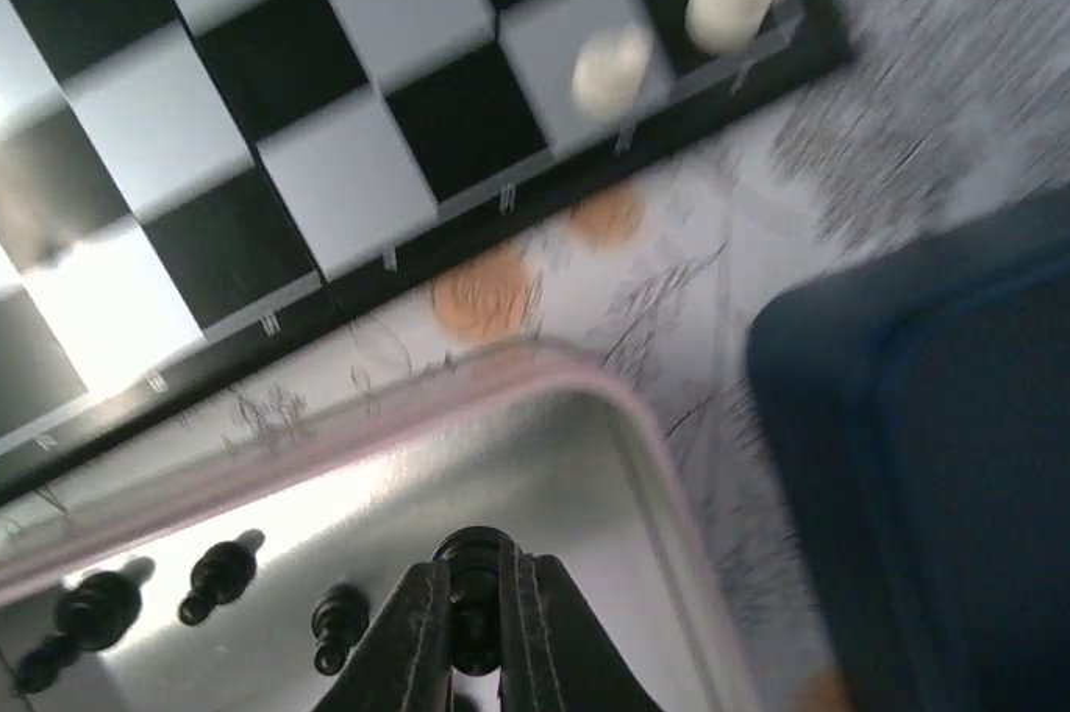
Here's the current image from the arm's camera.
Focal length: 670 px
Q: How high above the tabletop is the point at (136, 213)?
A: 1.6 cm
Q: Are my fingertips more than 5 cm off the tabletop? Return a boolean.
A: true
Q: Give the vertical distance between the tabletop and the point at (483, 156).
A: 1.6 cm
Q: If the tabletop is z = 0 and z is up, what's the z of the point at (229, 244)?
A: 1.6 cm
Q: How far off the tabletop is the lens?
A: 18.1 cm
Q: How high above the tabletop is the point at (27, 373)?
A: 1.6 cm
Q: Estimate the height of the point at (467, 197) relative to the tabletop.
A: 1.6 cm
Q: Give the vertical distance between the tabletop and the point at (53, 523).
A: 0.0 cm
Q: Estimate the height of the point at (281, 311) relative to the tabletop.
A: 1.6 cm
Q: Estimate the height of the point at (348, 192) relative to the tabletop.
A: 1.6 cm
